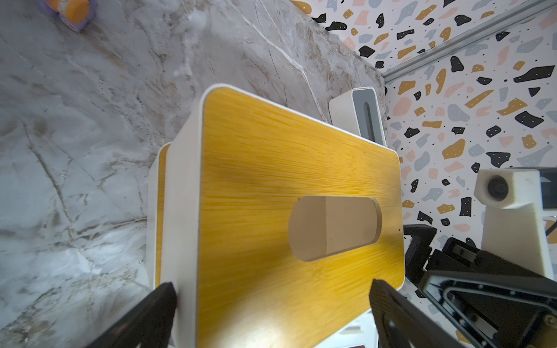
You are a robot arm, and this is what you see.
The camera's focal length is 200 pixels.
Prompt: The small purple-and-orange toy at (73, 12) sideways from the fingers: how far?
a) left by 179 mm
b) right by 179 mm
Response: a)

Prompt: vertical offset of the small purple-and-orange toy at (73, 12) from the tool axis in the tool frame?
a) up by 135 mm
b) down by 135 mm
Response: a)

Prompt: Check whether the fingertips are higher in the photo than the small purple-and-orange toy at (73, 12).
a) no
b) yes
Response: a)

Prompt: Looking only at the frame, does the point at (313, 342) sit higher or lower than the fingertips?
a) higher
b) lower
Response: b)

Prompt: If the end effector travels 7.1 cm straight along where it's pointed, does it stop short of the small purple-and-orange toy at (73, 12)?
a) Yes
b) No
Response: a)

